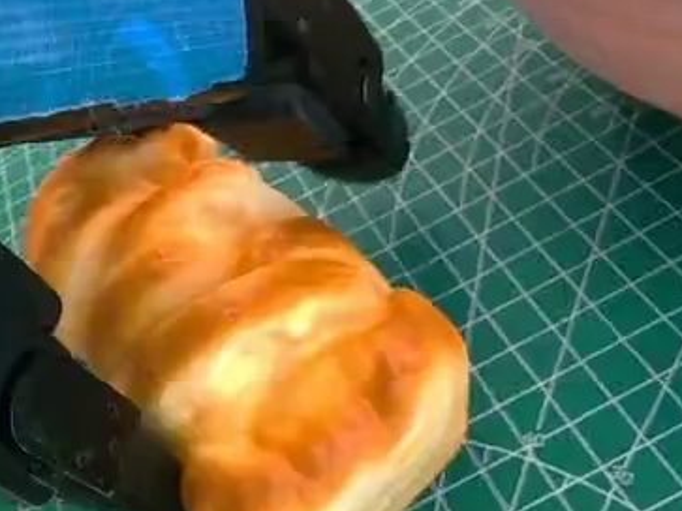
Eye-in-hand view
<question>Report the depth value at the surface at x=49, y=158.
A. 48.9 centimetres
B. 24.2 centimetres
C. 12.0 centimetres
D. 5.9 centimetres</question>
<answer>B.</answer>
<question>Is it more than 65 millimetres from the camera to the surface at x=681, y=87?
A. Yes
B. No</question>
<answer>A.</answer>
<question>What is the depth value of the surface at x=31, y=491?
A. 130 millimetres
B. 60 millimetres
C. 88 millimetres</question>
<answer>C.</answer>
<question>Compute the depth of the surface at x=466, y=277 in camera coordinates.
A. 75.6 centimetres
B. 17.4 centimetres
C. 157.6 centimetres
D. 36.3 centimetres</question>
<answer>B.</answer>
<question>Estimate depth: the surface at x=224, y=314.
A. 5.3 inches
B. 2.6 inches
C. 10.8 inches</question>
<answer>A.</answer>
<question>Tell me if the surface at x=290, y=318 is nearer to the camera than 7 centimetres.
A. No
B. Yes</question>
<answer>A.</answer>
